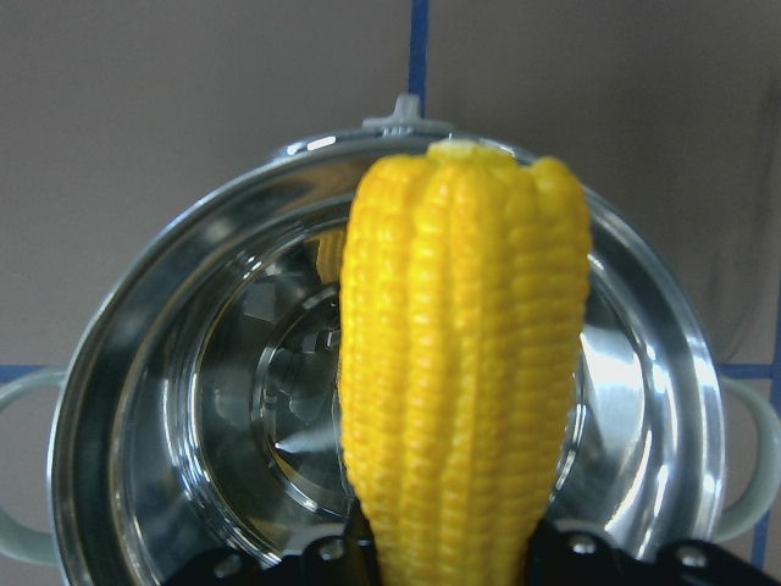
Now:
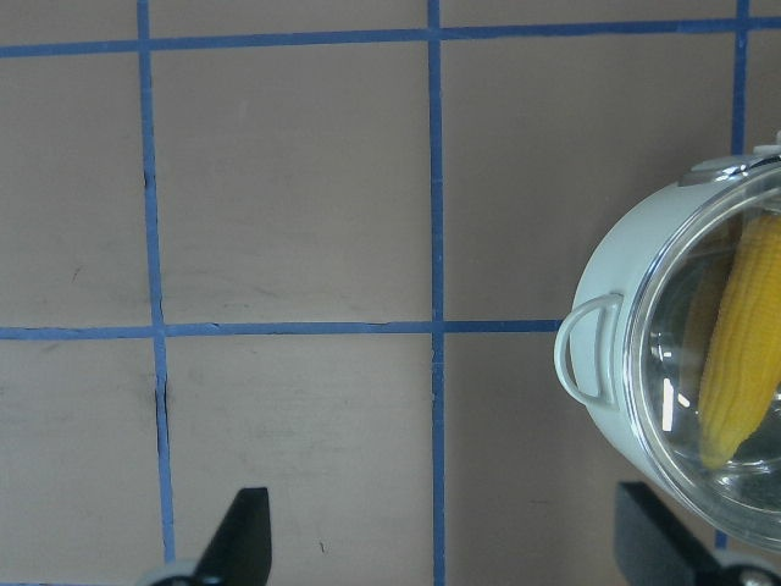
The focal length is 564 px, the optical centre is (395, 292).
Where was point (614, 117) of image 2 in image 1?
[245, 88]
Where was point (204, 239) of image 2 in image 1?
out of view
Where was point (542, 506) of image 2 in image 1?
out of view
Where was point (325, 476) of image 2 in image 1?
out of view
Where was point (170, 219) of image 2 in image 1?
out of view
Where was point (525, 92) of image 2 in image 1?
[111, 39]
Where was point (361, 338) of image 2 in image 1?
out of view
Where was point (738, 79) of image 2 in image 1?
[420, 50]
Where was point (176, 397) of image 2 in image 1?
out of view
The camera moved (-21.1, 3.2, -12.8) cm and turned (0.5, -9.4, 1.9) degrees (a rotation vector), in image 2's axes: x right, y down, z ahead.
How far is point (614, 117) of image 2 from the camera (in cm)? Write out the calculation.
Match in image 1: (245, 88)
Lens distortion: small
With the camera's turn undone = (245, 88) rotated by (-0.5, 9.4, -1.9) degrees = (335, 103)
Shift in x = 335 - 614 = -279 px
Pixels from centre = 335 - 395 = -60 px
Depth = (focal length * move right - pixels from centre * move ahead) / shift = (564 * (-21.1) - (-60) * (-12.8)) / (-279) = (-11900.4 - 768) / (-279) = -12668.4 / (-279) = 45.4 cm
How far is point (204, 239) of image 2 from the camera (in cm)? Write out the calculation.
Match in image 1: out of view, so can't triangulate
Depth by eye: about 47.6 cm
